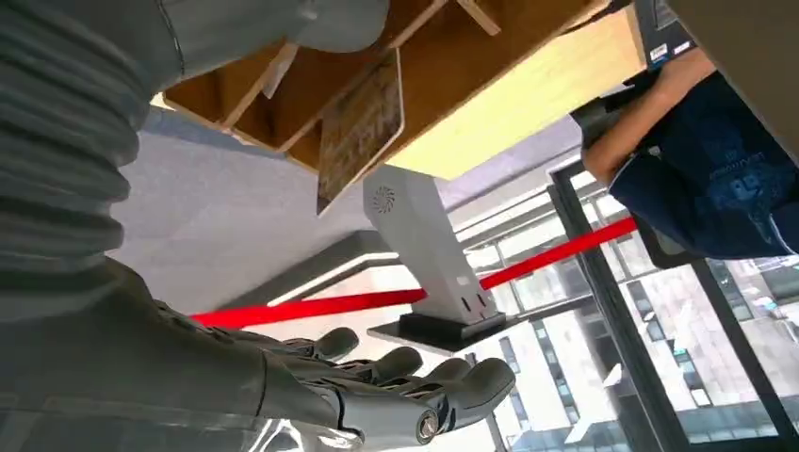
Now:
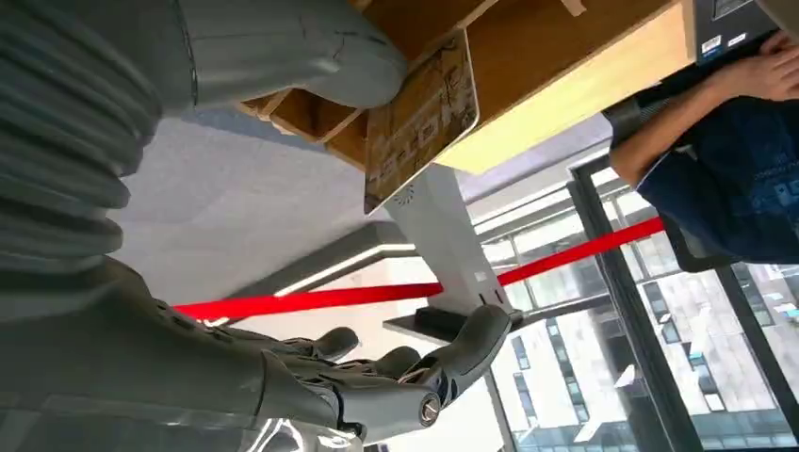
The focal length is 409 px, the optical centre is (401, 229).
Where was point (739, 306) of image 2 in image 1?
[717, 302]
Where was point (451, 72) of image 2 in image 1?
[385, 87]
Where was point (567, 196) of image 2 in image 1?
[548, 199]
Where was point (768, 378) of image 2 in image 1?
[747, 371]
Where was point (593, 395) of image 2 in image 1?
[582, 395]
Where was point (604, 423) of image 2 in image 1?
[594, 423]
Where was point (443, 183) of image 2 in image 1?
[422, 190]
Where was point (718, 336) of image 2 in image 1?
[701, 332]
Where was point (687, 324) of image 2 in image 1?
[671, 321]
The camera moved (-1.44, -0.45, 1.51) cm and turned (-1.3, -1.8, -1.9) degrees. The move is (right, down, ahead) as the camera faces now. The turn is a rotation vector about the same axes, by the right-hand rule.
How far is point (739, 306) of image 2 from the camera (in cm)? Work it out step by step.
Same point in image 1: (717, 302)
Lens distortion: small
Corrected for the turn = (717, 302) rotated by (1.3, 1.8, 1.9) degrees = (734, 305)
Shift in x = 734 - 739 = -5 px, too small to triangulate
Depth by eye ≈ 264.4 cm
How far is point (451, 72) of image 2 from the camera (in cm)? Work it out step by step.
Same point in image 1: (385, 87)
Lens distortion: small
Corrected for the turn = (385, 87) rotated by (1.3, 1.8, 1.9) degrees = (403, 76)
Shift in x = 403 - 451 = -48 px
Pixels from centre = 403 - 401 = 2 px
Depth = (focal length × move right - pixels from centre × move ahead) / shift = (409 × (-1.44) - 2 × 1.51) / (-48) = (-588.96 - 3.02) / (-48) = -591.98 / (-48) = 12.3 cm
